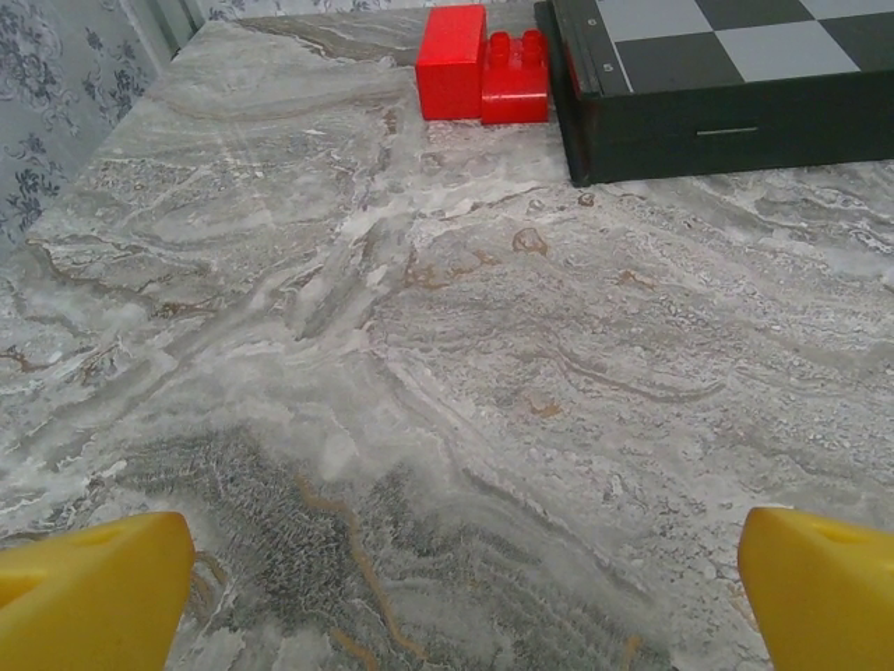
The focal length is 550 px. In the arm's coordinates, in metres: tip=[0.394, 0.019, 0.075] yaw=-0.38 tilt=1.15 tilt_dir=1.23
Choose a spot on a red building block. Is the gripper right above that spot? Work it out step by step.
Red building block: at (475, 63)
Going straight down, the gripper lands at: (480, 621)
Error right in the picture ≈ 0.006 m
Error up in the picture ≈ 0.220 m
Picture right, in the arm's axes = (cos(yaw), sin(yaw)) = (cos(-0.38), sin(-0.38)) = (0.929, -0.371)
Picture up, in the arm's axes = (-sin(yaw), cos(yaw)) = (0.371, 0.929)
Move = error right × picture right + error up × picture up = 0.006 × (0.929, -0.371) + 0.220 × (0.371, 0.929) = (0.087, 0.202) m
New position = tip + move = (0.394, 0.019) + (0.087, 0.202) = (0.481, 0.221) m
Length of the move = √(0.087² + 0.202²) = 0.220 m
Lined up (within 0.02 m)? 0.220 ≥ 0.02, so no
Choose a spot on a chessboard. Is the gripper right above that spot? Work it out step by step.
Chessboard: at (713, 84)
Going straight down, the gripper lands at: (480, 621)
Error right in the picture ≈ 0.091 m
Error up in the picture ≈ 0.162 m
Picture right, in the arm's axes = (cos(yaw), sin(yaw)) = (cos(-0.38), sin(-0.38)) = (0.929, -0.371)
Picture up, in the arm's axes = (-sin(yaw), cos(yaw)) = (0.371, 0.929)
Move = error right × picture right + error up × picture up = 0.091 × (0.929, -0.371) + 0.162 × (0.371, 0.929) = (0.145, 0.117) m
New position = tip + move = (0.394, 0.019) + (0.145, 0.117) = (0.539, 0.136) m
Length of the move = √(0.145² + 0.117²) = 0.186 m
Lined up (within 0.02 m)? 0.186 ≥ 0.02, so no
